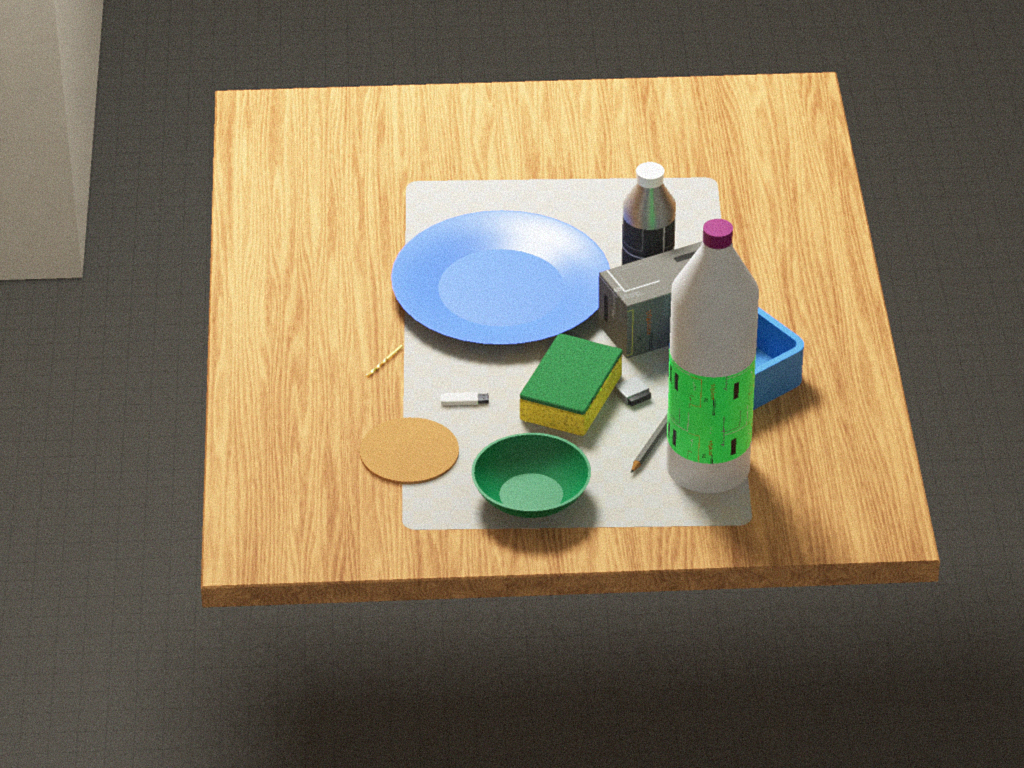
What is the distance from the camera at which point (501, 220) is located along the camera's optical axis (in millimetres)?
3996

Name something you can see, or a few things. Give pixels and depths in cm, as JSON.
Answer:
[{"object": "plug", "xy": [632, 391], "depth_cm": 376.6}, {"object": "bowl", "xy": [531, 474], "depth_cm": 367.4}]

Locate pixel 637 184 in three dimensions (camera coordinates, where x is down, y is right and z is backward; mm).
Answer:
(-219, 138, -3858)

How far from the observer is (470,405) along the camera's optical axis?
3768 millimetres

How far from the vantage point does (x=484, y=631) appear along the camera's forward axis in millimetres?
4583

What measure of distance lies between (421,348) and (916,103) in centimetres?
186.4

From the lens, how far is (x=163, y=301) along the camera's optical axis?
512.7 centimetres

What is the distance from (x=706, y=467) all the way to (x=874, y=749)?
2.955 ft

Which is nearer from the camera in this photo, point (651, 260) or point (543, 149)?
point (651, 260)

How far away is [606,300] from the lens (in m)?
3.832

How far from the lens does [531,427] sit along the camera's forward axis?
12.267 ft

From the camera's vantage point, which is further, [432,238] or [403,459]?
[432,238]

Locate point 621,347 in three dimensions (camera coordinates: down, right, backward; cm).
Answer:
(-4.0, 11.9, -383.1)

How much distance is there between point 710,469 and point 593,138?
647 mm

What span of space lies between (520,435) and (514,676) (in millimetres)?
903

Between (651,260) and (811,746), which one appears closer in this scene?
(651,260)

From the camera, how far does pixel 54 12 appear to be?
4.873 metres

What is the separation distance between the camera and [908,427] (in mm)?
3737
